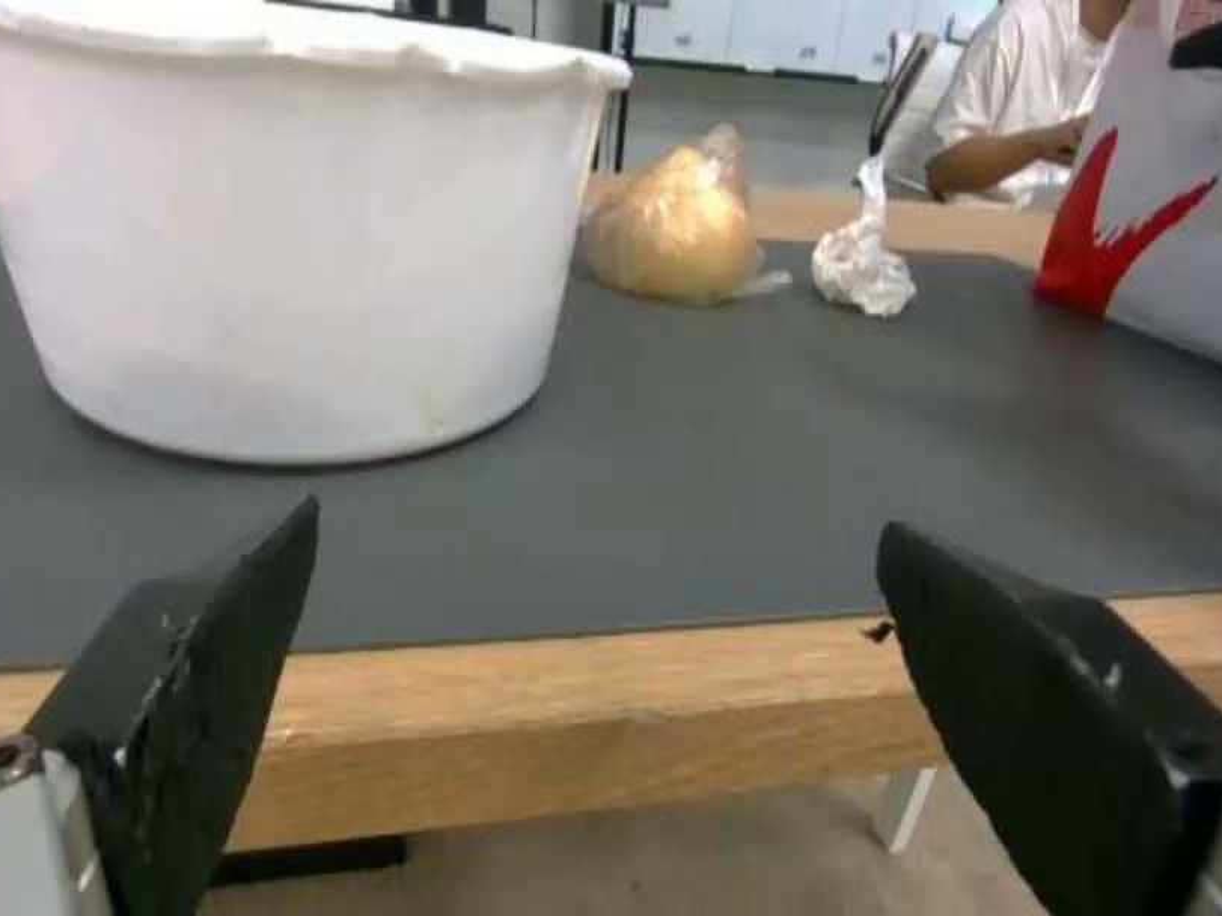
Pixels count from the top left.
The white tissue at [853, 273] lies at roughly 16.8 in from the camera.
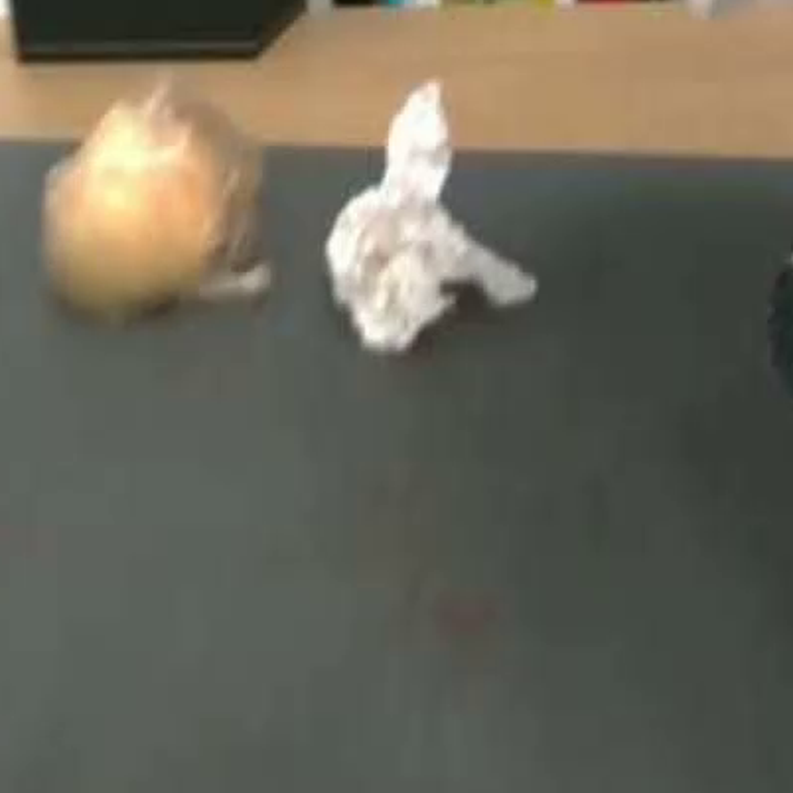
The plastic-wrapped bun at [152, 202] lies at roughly 15.3 in from the camera.
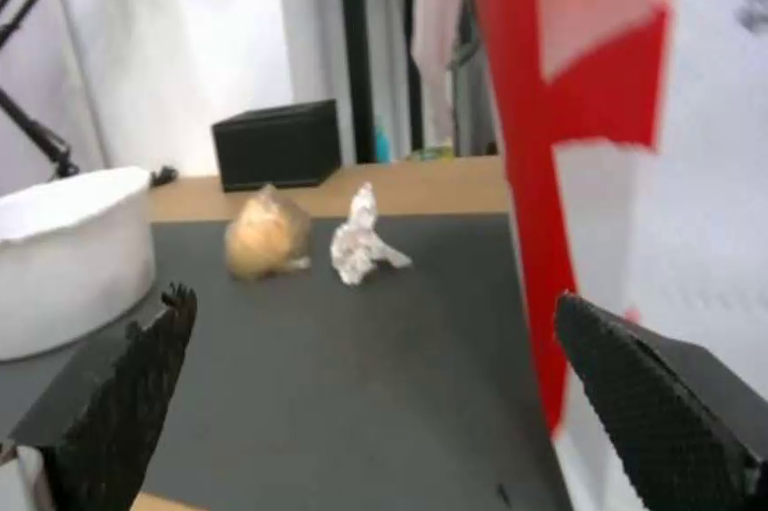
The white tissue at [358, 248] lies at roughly 17.3 in from the camera.
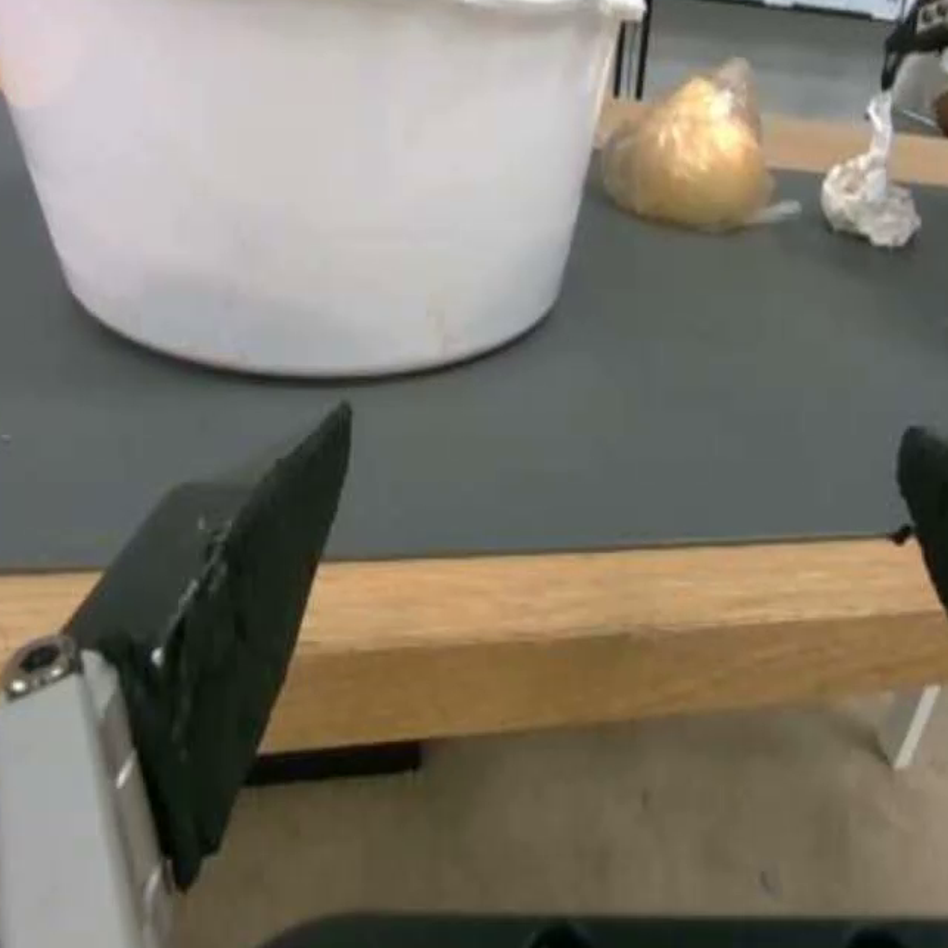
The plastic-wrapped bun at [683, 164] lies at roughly 15.3 in from the camera.
